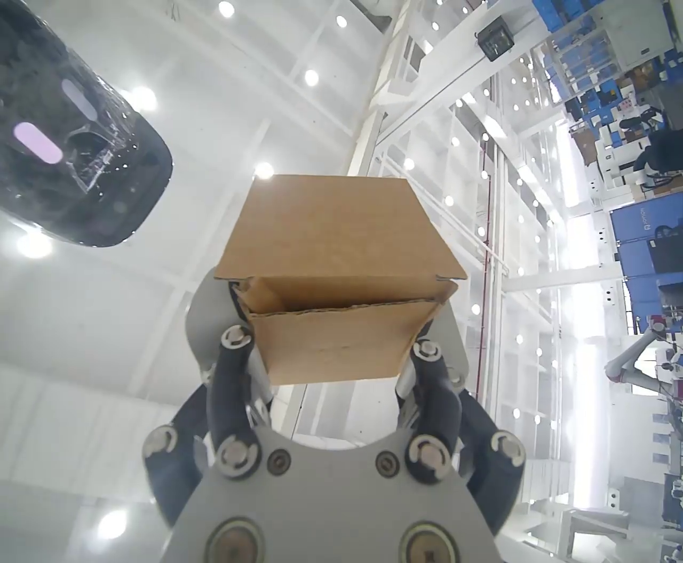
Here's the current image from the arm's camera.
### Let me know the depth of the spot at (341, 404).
6.56 m.

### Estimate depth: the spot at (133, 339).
4.74 m.

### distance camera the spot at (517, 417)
7.60 m.

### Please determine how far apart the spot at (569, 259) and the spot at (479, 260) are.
2.42 m.

